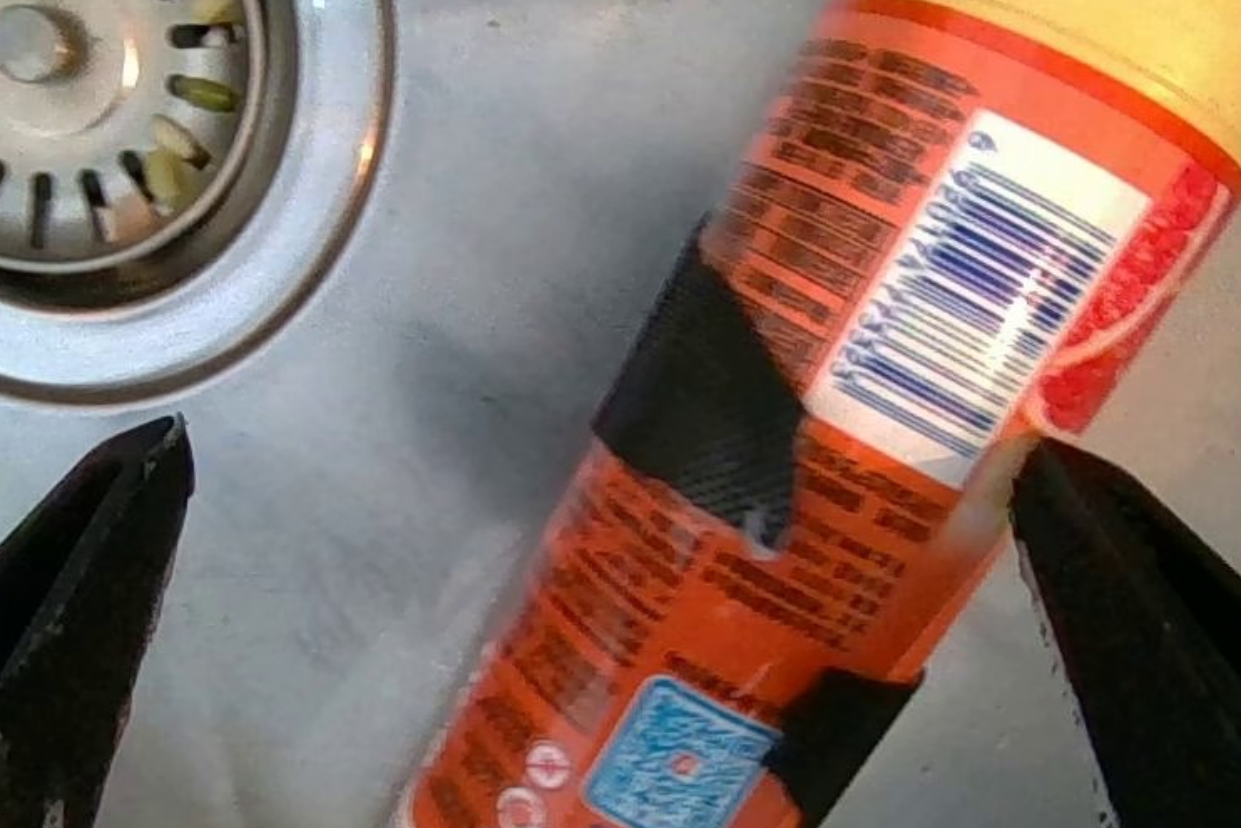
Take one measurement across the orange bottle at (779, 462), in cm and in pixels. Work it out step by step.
Physical size ≈ 5.0 cm
Edges: (625, 360), (972, 591)
Apparent size = √((972 - 625)² + (591 - 360)²) = 417 px
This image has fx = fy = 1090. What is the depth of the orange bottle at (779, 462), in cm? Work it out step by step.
Distance = focal length · physical size / apparent size = 1090 · 5.0 / 417 = 13.1 cm
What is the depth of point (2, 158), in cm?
18.6
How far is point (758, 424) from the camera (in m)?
0.12
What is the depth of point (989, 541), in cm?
12.6
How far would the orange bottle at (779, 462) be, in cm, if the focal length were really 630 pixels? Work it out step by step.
Distance = focal length · physical size / apparent size = 630 · 5.0 / 417 = 7.6 cm
